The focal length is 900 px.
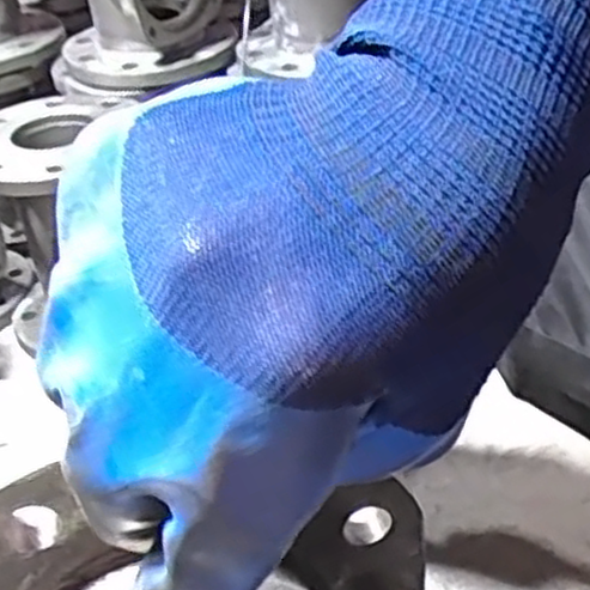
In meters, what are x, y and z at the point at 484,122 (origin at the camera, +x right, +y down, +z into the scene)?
(0.037, -0.033, 0.175)

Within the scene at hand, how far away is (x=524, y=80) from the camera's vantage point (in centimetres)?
18.0

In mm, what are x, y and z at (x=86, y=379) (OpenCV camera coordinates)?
(-39, 16, 170)

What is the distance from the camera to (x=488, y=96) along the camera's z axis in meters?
0.18

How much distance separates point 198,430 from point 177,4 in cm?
104.9

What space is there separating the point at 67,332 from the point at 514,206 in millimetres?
89

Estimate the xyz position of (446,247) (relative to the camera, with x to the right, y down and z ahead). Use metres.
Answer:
(0.028, -0.009, 0.162)

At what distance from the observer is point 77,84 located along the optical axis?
103.8 centimetres

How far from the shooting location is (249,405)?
0.496ft

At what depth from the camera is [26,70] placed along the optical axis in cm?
108.4

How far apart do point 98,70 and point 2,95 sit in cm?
11.2

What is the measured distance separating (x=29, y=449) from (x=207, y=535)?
1.231 ft

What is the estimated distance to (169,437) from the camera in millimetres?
160

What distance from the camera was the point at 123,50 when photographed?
3.350 ft

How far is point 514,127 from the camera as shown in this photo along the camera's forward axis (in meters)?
0.17

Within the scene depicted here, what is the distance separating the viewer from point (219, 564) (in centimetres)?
16.8
